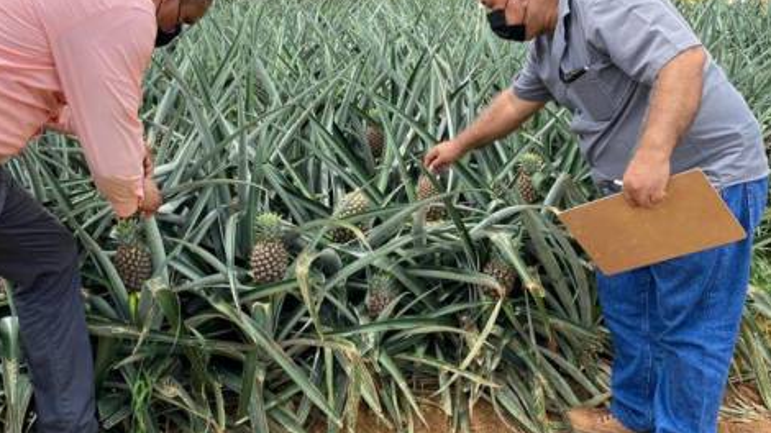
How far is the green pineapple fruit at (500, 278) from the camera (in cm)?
224.6
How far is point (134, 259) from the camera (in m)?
2.10
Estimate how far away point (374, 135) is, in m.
2.85
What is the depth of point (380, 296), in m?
2.23
